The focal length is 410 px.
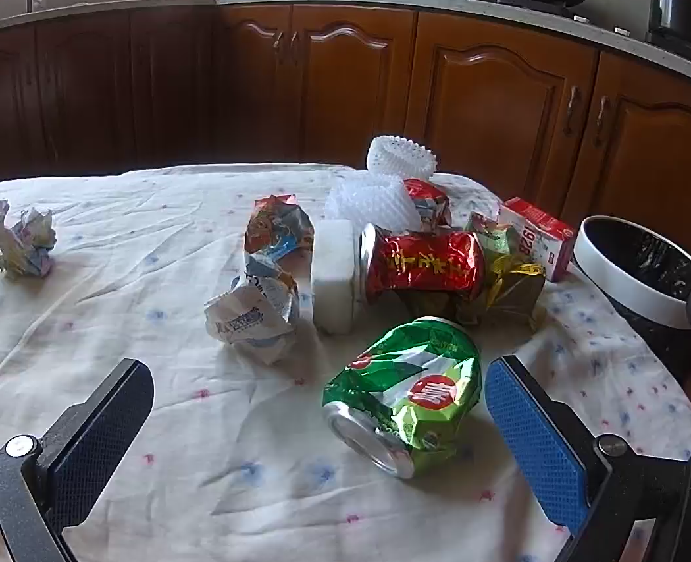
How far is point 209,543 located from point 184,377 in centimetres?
10.6

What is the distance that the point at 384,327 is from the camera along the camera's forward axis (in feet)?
0.943

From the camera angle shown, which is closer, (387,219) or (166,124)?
(387,219)

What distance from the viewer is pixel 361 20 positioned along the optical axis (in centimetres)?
91.7

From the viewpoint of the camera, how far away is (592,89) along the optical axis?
0.655m

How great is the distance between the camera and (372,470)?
0.639 feet

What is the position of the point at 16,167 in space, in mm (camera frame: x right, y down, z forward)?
(-1078, -351, 971)

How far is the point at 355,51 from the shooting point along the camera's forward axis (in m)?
0.977

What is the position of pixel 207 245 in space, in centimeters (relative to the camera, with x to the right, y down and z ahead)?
(-12.3, -3.1, 34.8)

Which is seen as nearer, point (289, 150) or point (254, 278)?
point (254, 278)

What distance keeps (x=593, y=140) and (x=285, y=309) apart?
0.780m

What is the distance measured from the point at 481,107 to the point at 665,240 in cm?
55.7

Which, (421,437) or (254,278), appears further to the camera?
(254,278)

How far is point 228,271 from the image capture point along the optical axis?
32.1cm

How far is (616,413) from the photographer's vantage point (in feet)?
0.759

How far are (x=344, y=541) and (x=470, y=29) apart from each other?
3.117 ft

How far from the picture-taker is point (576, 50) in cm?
63.5

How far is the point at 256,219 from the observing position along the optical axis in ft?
1.099

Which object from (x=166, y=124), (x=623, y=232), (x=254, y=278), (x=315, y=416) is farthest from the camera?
(x=166, y=124)

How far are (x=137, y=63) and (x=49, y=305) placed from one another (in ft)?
4.196

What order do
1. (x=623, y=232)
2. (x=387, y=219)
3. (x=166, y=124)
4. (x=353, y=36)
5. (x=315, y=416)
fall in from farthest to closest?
1. (x=166, y=124)
2. (x=353, y=36)
3. (x=623, y=232)
4. (x=387, y=219)
5. (x=315, y=416)

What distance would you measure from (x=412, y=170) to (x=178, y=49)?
1.242 metres

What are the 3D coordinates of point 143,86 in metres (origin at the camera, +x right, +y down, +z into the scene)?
(-0.721, -0.687, 1.204)
